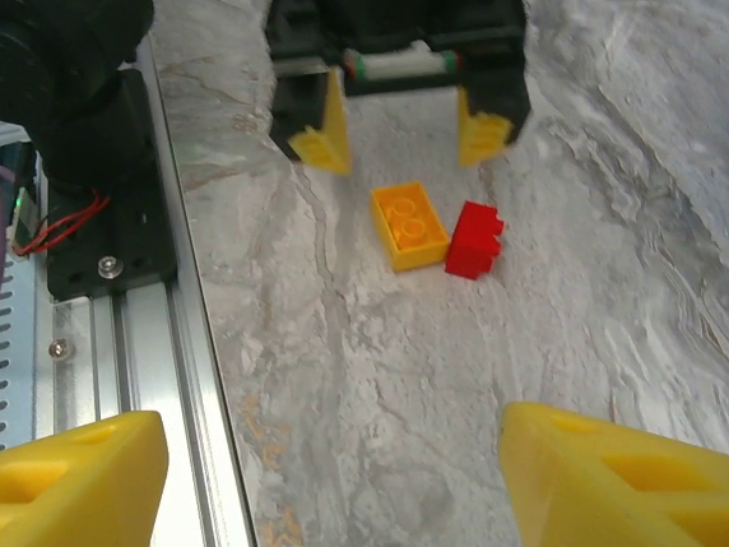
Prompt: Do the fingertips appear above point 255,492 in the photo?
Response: Yes.

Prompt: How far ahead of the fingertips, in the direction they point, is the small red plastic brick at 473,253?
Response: 17.1 cm.

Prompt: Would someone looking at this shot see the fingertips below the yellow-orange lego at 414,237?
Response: Yes.

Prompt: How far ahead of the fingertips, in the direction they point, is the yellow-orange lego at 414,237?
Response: 18.4 cm.

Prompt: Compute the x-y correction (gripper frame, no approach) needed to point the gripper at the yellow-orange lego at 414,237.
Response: The gripper should go 4.9 cm to the right and 4.5 cm down.

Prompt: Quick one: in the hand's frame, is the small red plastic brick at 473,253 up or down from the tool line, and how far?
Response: You'd move 4.8 cm down.

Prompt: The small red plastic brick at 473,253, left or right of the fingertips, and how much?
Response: Maybe 7.9 cm to the right.

